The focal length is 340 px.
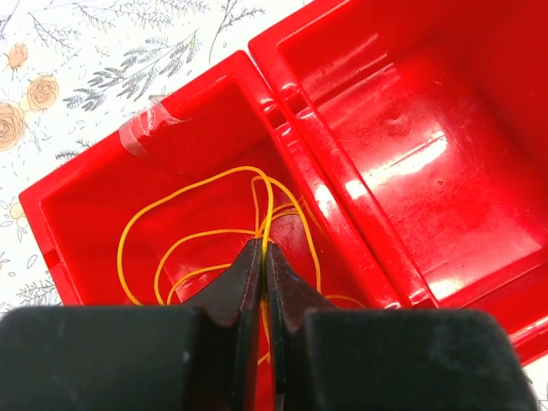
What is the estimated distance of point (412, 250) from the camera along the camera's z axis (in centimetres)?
18.8

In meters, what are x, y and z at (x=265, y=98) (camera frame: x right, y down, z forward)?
(-0.001, -0.043, 0.133)

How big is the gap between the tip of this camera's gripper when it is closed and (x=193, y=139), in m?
0.060

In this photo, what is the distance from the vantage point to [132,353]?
3.1 centimetres

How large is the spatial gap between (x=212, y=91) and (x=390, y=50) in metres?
0.105

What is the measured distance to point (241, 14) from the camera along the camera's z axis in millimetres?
224

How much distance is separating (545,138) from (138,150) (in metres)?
0.197

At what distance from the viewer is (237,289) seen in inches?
3.56

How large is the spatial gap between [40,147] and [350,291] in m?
0.236

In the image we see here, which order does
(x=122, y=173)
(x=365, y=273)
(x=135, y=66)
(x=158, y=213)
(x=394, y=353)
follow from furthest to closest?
(x=135, y=66) → (x=158, y=213) → (x=122, y=173) → (x=365, y=273) → (x=394, y=353)

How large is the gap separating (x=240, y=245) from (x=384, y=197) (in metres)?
0.089

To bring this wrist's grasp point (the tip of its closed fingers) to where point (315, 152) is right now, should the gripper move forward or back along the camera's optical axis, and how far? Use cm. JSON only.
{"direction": "back", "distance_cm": 2.2}

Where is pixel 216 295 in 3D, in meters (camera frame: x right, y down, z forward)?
(-0.013, 0.022, 0.085)

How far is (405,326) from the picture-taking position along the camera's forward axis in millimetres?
33

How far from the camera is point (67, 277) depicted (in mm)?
140

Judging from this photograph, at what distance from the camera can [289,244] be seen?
0.198m

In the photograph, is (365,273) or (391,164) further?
(391,164)

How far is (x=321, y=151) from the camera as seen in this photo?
127mm

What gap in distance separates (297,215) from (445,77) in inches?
4.67

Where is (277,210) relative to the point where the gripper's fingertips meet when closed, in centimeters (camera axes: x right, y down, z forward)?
(0.8, -1.7, 5.1)

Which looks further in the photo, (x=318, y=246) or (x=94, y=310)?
(x=318, y=246)

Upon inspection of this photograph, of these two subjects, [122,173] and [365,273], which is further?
[122,173]

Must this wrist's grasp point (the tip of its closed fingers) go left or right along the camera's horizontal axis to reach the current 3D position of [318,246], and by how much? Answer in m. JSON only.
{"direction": "right", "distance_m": 0.031}

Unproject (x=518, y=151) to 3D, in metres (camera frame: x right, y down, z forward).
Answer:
(0.139, -0.032, 0.184)

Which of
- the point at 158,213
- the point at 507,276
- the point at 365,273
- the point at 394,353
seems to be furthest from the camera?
the point at 158,213

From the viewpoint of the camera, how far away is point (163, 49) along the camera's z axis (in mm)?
232
